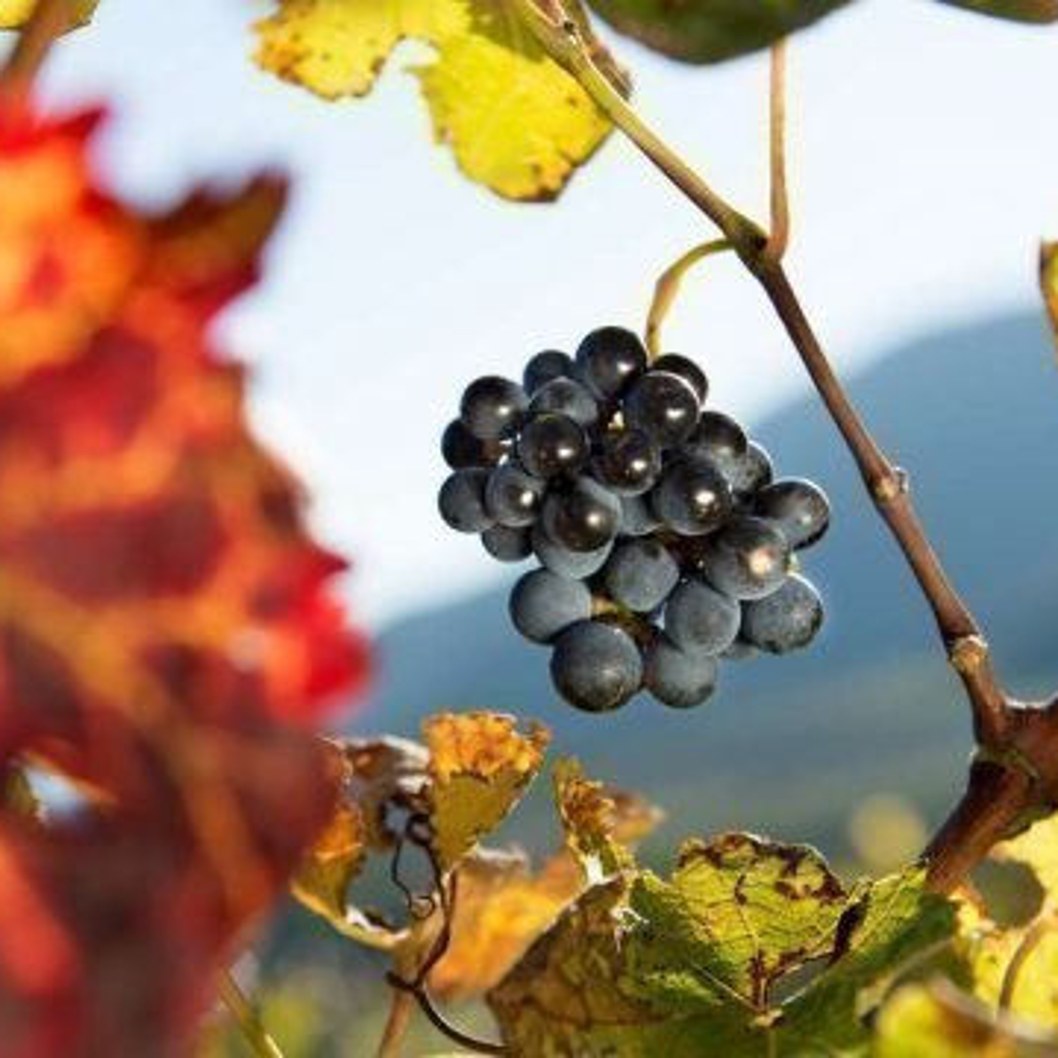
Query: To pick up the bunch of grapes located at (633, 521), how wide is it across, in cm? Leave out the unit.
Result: 6.5
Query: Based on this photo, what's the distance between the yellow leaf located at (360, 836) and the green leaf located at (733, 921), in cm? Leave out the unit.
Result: 8.5
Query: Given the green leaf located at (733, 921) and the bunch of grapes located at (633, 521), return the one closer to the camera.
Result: green leaf
